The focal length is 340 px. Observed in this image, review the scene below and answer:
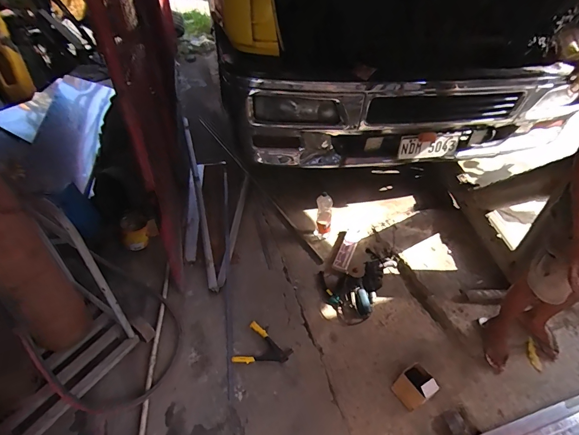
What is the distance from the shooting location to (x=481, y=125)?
2.20 m

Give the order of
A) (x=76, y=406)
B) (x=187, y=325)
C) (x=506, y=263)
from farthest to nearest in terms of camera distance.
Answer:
(x=506, y=263) > (x=187, y=325) > (x=76, y=406)

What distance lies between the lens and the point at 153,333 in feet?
5.16

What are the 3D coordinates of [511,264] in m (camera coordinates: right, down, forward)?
(1.202, 0.255, 1.836)

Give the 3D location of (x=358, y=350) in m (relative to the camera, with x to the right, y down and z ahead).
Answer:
(0.329, 0.631, 1.608)

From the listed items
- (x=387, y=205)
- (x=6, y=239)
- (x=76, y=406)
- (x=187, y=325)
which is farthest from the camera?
(x=387, y=205)

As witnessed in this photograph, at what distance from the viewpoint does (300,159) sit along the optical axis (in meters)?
2.07

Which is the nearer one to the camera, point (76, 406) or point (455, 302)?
point (76, 406)

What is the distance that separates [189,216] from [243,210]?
0.35m

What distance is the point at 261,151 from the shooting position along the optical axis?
1.98 meters

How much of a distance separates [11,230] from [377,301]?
5.178 feet

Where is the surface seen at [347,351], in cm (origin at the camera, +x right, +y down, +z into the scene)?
(27.7, 63.7, 161.6)

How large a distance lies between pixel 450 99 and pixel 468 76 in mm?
169

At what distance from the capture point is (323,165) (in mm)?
2124

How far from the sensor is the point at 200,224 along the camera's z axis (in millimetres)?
2128

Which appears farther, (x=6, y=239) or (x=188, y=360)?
(x=188, y=360)

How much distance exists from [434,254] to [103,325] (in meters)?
1.85

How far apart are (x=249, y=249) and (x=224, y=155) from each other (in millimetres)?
978

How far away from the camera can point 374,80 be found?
6.087 feet

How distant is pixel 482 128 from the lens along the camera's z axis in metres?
2.22

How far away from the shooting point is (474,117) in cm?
215.0

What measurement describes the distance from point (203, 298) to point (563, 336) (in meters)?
1.91

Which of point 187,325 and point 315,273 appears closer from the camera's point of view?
point 187,325
